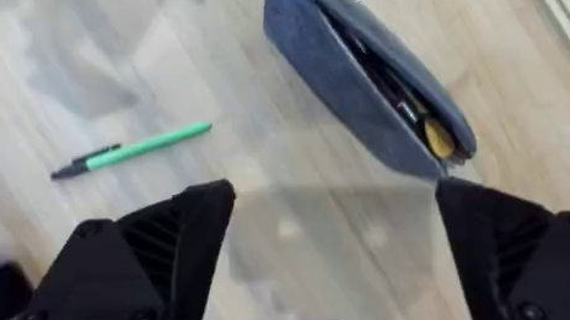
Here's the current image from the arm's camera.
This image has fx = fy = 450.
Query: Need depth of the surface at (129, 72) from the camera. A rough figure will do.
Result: About 0.43 meters.
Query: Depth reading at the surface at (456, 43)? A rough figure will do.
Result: About 0.43 meters.
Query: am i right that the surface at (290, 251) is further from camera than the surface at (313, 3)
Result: Yes.
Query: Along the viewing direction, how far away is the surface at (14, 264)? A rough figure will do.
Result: About 0.43 meters.
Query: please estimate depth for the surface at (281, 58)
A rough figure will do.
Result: About 0.43 meters.
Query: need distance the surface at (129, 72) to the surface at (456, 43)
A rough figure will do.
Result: About 0.31 meters.
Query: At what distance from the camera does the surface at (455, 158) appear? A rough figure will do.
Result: About 0.40 meters.
